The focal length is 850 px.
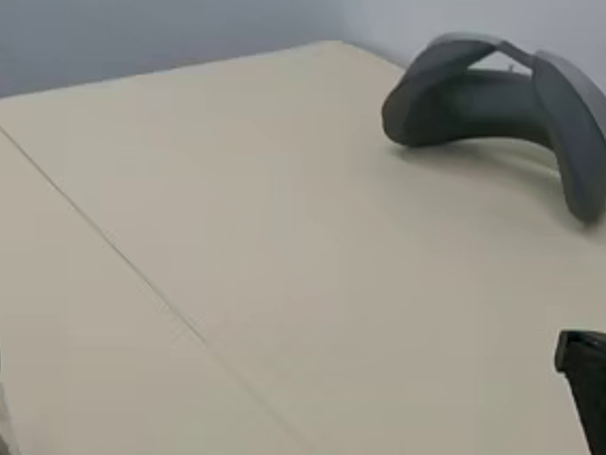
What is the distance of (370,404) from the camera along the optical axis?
1.230ft

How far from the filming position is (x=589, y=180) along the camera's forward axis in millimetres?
504

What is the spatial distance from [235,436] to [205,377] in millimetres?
41

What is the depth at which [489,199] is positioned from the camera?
0.571 meters

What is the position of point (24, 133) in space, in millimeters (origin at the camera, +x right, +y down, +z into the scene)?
(-202, -68, 599)

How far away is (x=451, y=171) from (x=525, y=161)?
0.194 ft

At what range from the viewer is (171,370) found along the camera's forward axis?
1.252ft

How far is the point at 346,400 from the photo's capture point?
0.375m

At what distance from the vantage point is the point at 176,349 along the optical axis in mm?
397

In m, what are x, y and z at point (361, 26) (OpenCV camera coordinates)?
(0.052, -0.182, 0.795)

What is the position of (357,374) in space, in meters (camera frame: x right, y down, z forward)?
(0.025, 0.069, 0.393)

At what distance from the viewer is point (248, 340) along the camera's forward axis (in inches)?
16.05

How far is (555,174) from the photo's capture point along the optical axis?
60.6 centimetres

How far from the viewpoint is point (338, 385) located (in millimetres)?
384
